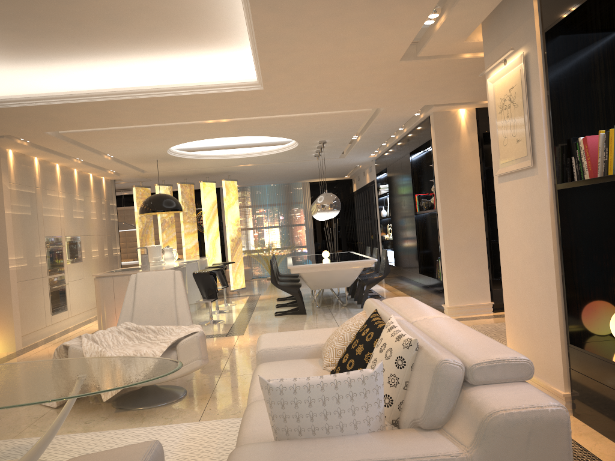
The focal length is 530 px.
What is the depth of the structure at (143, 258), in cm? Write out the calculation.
Edges: (142, 246), (146, 271)
True size ≈ 35.4 cm
Apparent size = √((146 − 142)² + (271 − 246)²) = 25 px
Depth = focal length × true size / apparent size = 530 × 35.4 / 25 = 750.5 cm
